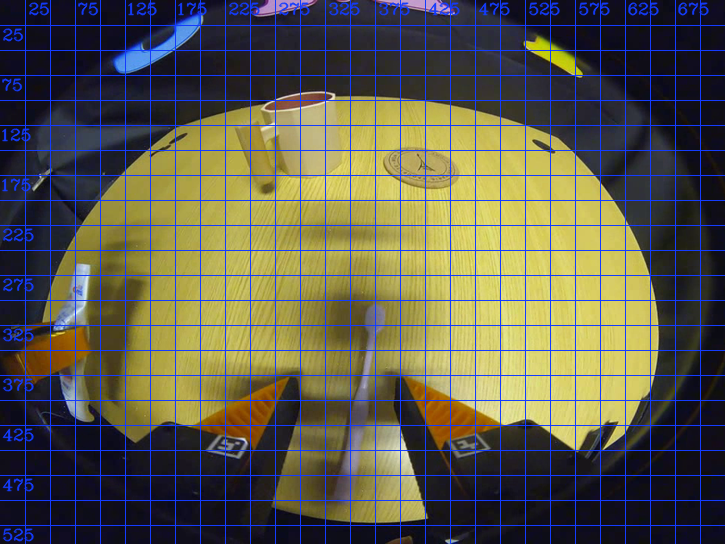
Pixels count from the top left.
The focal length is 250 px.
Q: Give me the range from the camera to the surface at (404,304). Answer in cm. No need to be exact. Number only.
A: 19
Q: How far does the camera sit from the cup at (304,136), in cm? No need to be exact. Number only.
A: 21
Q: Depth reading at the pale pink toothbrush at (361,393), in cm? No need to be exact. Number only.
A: 15
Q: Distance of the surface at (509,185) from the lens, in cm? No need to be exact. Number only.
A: 27
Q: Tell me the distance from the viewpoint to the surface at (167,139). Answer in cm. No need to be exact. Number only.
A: 40
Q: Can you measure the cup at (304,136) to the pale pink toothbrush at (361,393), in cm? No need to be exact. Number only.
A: 27
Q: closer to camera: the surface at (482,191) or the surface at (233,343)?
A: surface at (233,343)
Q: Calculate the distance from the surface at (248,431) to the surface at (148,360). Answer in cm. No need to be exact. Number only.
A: 18
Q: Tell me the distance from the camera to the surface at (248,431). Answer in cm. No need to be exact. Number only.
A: 7
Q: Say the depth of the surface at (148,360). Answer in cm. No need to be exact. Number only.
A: 15
